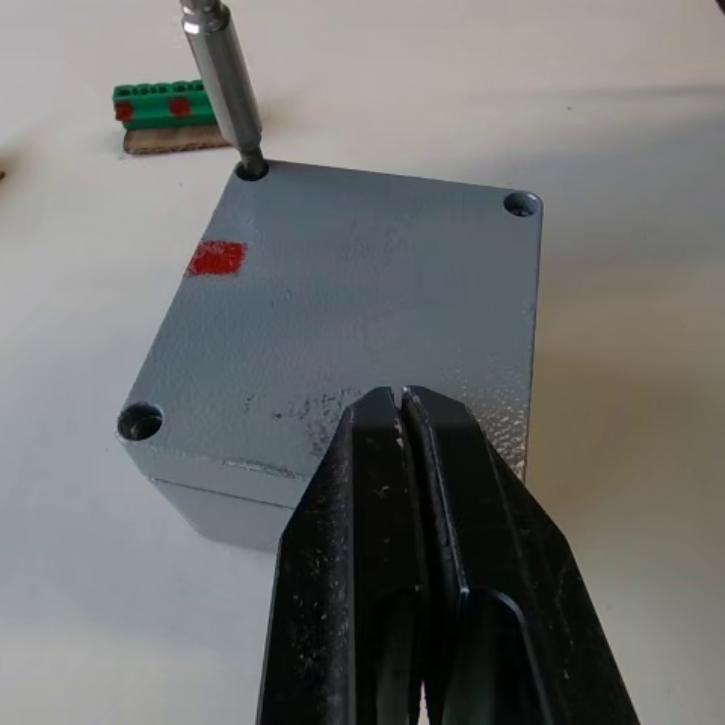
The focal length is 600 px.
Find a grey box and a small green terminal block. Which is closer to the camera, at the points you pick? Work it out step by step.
Grey box: at (339, 283), depth ≈ 11.8 cm
Small green terminal block: at (148, 104), depth ≈ 21.8 cm
Depths: 11.8 < 21.8
Closer: grey box
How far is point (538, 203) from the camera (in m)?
0.129
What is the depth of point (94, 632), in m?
0.135
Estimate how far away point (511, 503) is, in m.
0.068
